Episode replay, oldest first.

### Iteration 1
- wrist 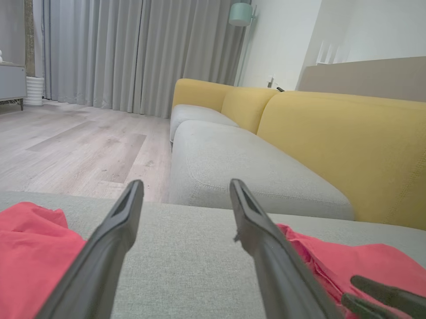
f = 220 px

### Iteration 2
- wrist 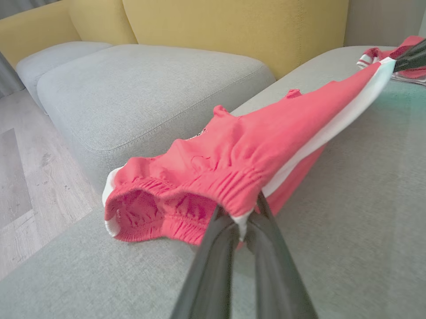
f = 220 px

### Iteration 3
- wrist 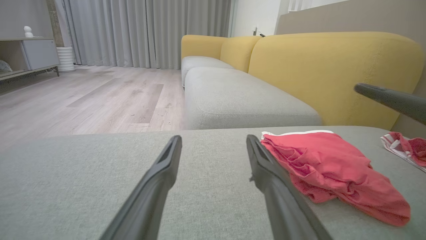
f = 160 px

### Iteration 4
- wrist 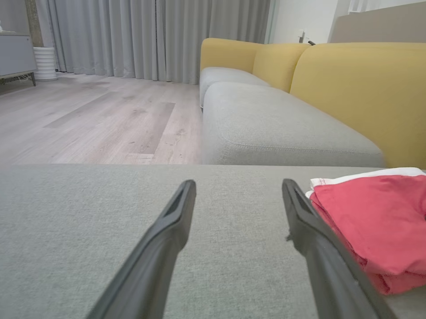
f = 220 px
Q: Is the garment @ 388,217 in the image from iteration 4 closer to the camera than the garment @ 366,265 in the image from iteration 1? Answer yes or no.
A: Yes.
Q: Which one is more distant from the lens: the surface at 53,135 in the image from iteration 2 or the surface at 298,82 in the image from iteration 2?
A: The surface at 53,135 in the image from iteration 2.
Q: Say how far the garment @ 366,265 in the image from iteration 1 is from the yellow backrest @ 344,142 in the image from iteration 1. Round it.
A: Around 0.7 m.
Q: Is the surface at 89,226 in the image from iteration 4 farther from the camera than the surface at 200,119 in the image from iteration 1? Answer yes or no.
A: No.
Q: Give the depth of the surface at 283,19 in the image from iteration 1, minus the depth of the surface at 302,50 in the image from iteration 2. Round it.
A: 1.6 m.
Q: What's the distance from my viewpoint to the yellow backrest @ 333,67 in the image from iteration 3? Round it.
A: Around 0.7 m.
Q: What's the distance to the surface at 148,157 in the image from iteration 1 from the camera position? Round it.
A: Around 1.6 m.
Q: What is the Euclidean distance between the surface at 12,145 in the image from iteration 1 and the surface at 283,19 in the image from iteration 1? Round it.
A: Around 2.6 m.
